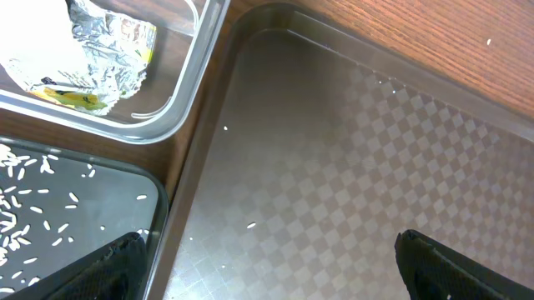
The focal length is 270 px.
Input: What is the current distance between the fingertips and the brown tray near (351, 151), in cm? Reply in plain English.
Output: The distance separating the brown tray near (351, 151) from the fingertips is 16.3 cm.
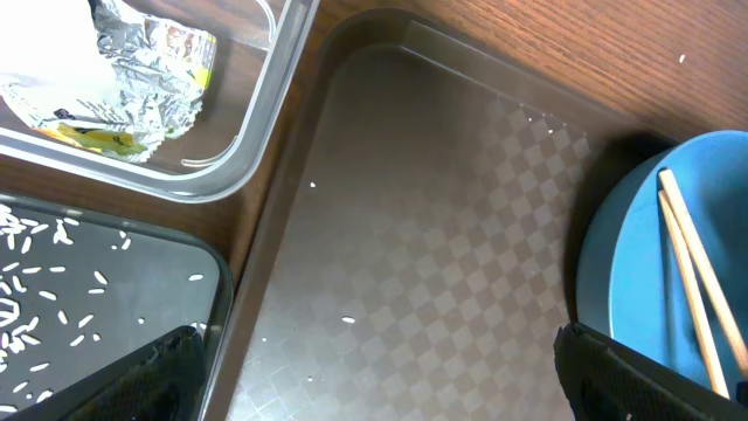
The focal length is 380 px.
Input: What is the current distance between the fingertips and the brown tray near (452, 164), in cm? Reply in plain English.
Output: The distance separating the brown tray near (452, 164) from the fingertips is 15.6 cm.
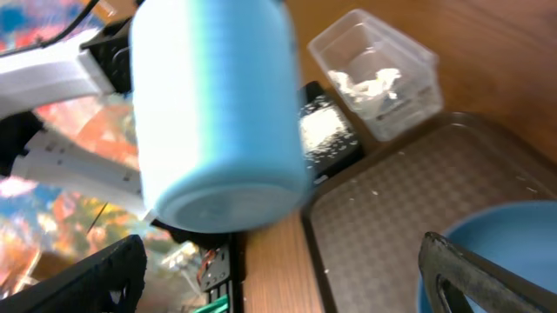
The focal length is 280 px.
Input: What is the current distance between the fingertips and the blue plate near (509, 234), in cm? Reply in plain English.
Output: The distance separating the blue plate near (509, 234) from the fingertips is 29.7 cm.
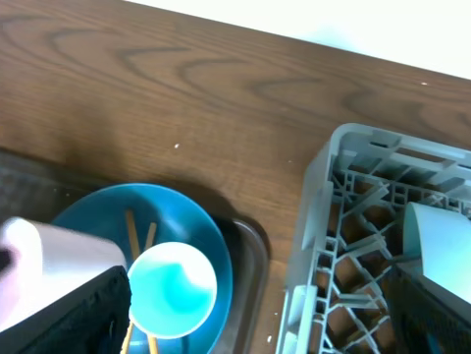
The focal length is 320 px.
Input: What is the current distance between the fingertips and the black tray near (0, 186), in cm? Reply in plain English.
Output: The distance separating the black tray near (0, 186) from the fingertips is 41.3 cm.
